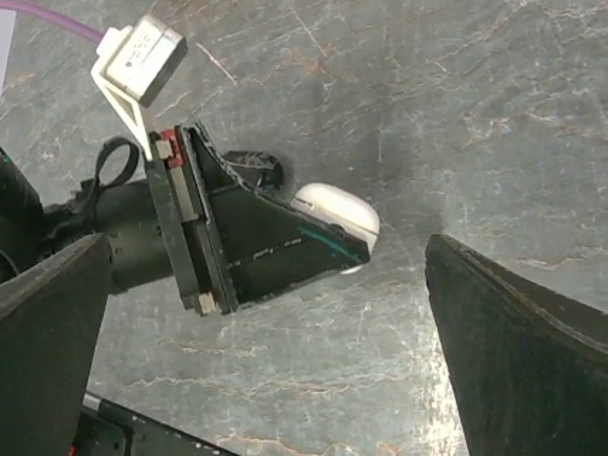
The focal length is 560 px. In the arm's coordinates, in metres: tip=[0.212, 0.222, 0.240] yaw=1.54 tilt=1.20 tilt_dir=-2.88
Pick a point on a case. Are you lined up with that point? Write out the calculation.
Case: pixel (337, 216)
Going straight down, the gripper lands at: (499, 278)
Error right in the picture ≈ -0.065 m
Error up in the picture ≈ 0.034 m
Picture right, in the arm's axes = (cos(yaw), sin(yaw)) = (cos(1.54), sin(1.54)) = (0.031, 1.000)
Picture up, in the arm's axes = (-sin(yaw), cos(yaw)) = (-1.000, 0.031)
Move = error right × picture right + error up × picture up = -0.065 × (0.031, 1.000) + 0.034 × (-1.000, 0.031) = (-0.036, -0.064) m
Target = tip + move = (0.212, 0.222) + (-0.036, -0.064) = (0.176, 0.158) m
Distance to move = √((-0.036)² + (-0.064)²) = 0.073 m
Lined up (within 0.02 m)? 0.073 ≥ 0.02, so no
